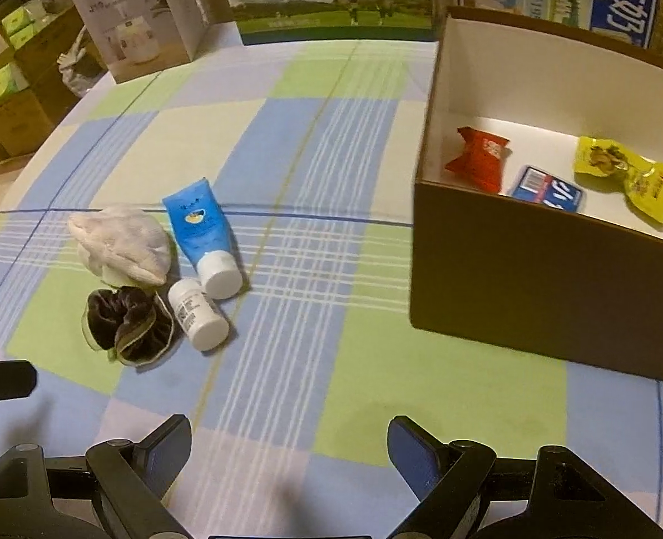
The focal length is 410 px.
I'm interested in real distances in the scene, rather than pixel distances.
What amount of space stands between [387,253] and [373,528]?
0.182m

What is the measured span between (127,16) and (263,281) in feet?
1.559

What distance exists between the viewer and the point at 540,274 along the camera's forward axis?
7.01 inches

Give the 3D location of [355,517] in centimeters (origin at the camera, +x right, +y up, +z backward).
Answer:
(1.5, -12.9, -19.2)

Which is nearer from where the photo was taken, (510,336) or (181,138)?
(510,336)

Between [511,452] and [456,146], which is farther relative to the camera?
[456,146]

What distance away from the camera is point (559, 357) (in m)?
0.229

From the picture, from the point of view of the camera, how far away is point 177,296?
0.872 feet

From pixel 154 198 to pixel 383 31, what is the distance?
369mm

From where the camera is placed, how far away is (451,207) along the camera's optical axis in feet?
0.549

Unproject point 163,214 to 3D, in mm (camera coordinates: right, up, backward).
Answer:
(-150, 53, -356)

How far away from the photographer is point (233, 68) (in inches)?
20.02

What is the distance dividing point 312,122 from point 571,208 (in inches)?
10.09

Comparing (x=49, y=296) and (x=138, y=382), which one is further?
(x=49, y=296)

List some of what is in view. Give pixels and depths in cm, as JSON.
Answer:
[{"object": "white bottle", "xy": [198, 315], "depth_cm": 25.2}, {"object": "table", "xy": [291, 382], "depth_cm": 24.5}, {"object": "box", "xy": [568, 283], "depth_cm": 17.6}, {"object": "tube", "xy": [202, 238], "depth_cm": 30.2}]

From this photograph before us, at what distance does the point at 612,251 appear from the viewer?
14.9cm

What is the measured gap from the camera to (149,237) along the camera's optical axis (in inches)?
11.73

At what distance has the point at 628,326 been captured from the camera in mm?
181
